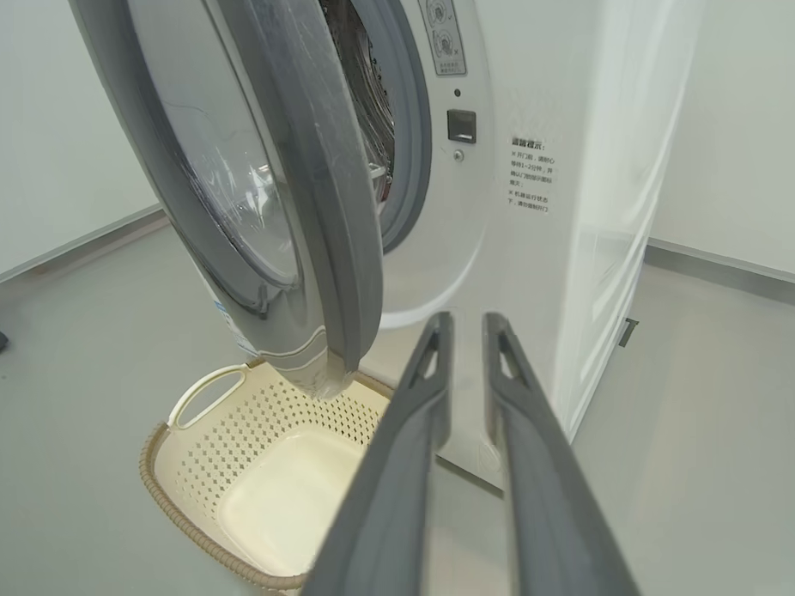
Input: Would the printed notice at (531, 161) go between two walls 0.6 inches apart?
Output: Nope
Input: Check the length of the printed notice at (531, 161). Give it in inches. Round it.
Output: 2 inches
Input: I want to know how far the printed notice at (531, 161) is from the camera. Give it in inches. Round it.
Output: 11 inches
